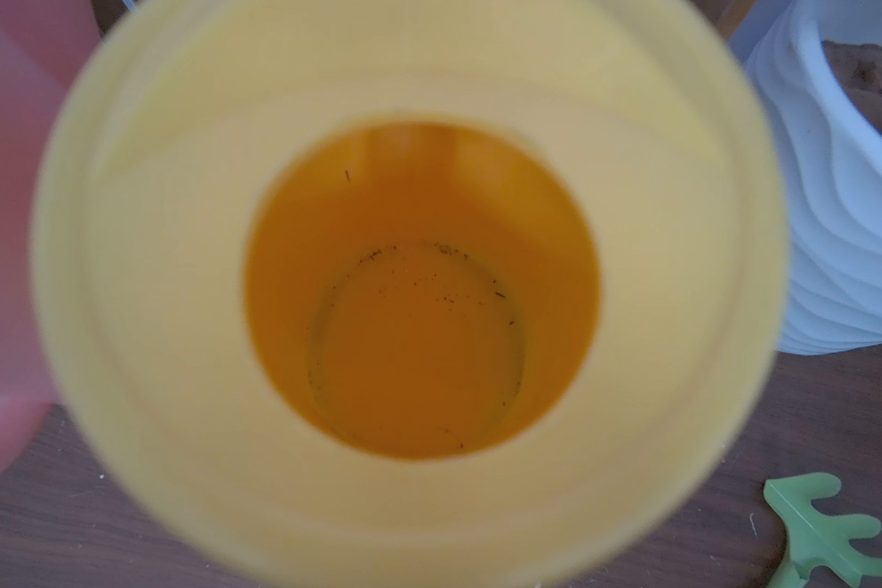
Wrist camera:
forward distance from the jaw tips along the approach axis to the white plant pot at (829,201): 4.6 in
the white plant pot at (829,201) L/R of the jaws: right
